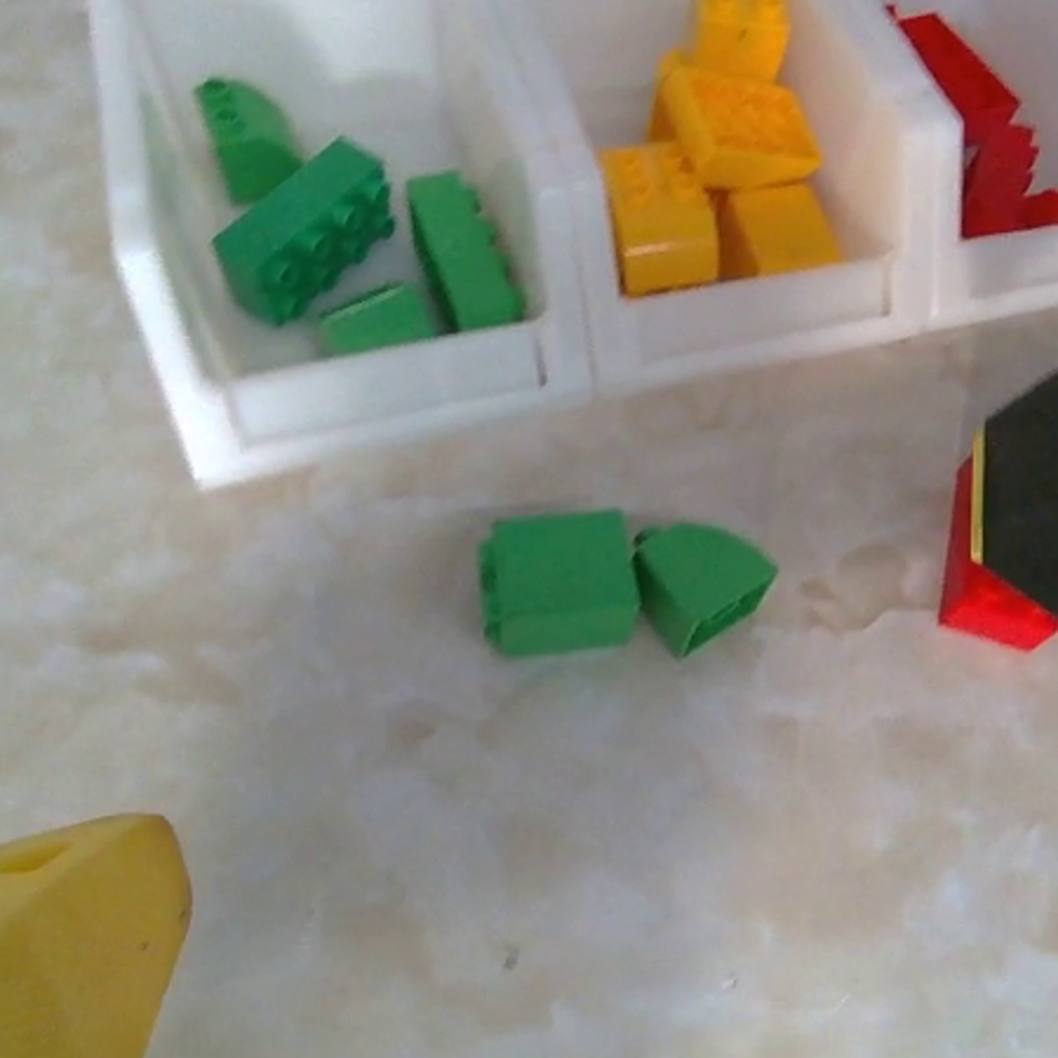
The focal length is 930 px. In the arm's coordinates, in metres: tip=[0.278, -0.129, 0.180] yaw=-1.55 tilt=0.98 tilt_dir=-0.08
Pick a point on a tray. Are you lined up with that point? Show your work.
Tray: at (372, 407)
Where the gripper would land if it went straight down: (543, 982)
Error right in the picture ~ -0.061 m
Error up in the picture ~ 0.149 m
Picture right, in the arm's axes = (cos(yaw), sin(yaw)) = (cos(-1.55), sin(-1.55)) = (0.021, -1.000)
Picture up, in the arm's axes = (-sin(yaw), cos(yaw)) = (1.000, 0.021)
Move = error right * picture right + error up * picture up = -0.061 * (0.021, -1.000) + 0.149 * (1.000, 0.021) = (0.148, 0.064) m
New position = tip + move = (0.278, -0.129) + (0.148, 0.064) = (0.426, -0.065) m
Length of the move = sqrt(0.148**2 + 0.064**2) = 0.161 m
Lined up (within 0.02 m)? 0.161 >= 0.02, so no
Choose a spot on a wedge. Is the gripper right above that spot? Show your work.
Wedge: at (701, 586)
Where the gripper would land if it went straight down: (543, 982)
Error right in the picture ~ 0.037 m
Error up in the picture ~ 0.100 m
Picture right, in the arm's axes = (cos(yaw), sin(yaw)) = (cos(-1.55), sin(-1.55)) = (0.021, -1.000)
Picture up, in the arm's axes = (-sin(yaw), cos(yaw)) = (1.000, 0.021)
Move = error right * picture right + error up * picture up = 0.037 * (0.021, -1.000) + 0.100 * (1.000, 0.021) = (0.101, -0.035) m
New position = tip + move = (0.278, -0.129) + (0.101, -0.035) = (0.379, -0.164) m
Length of the move = sqrt(0.101**2 + (-0.035)**2) = 0.107 m
Lined up (within 0.02 m)? 0.107 >= 0.02, so no
